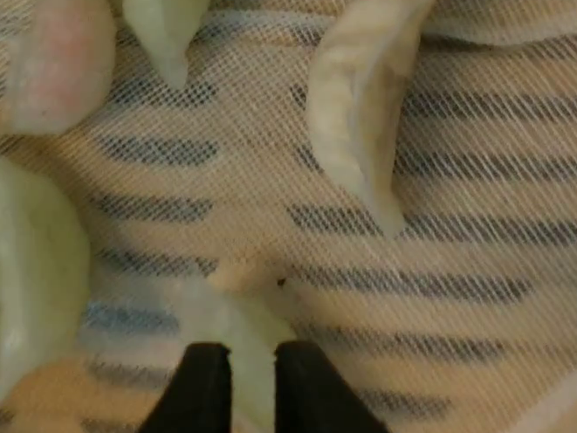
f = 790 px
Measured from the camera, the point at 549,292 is 18.7 centimetres away.
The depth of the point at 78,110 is 17.6 centimetres.
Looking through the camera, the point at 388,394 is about 19.3 centimetres away.
